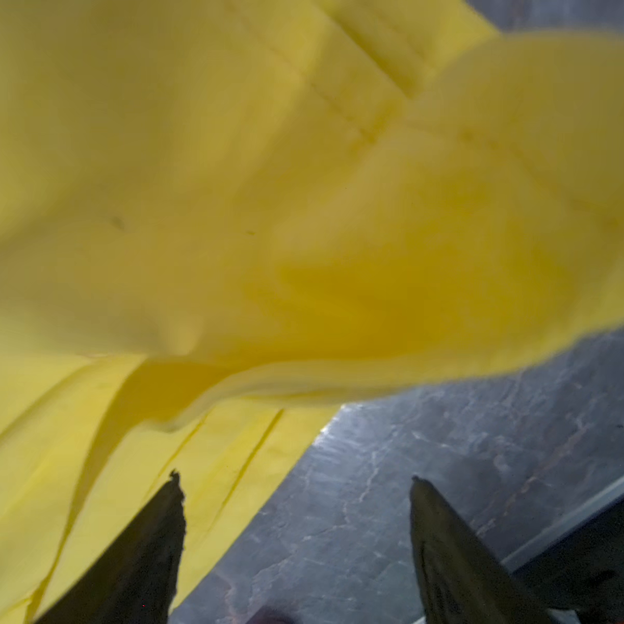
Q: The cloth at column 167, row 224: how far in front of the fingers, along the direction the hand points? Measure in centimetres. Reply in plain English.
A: Moving straight along its axis, the tool tip reaches the level of the cloth at column 167, row 224 after 5.3 cm.
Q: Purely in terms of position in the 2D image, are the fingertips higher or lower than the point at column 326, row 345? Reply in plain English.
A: The fingertips are lower in the 2D image.
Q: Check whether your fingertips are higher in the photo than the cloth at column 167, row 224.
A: No.
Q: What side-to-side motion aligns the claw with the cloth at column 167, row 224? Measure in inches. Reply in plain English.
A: The off-center distance of the cloth at column 167, row 224 from the gripper centerline is 1.7 in to the left.
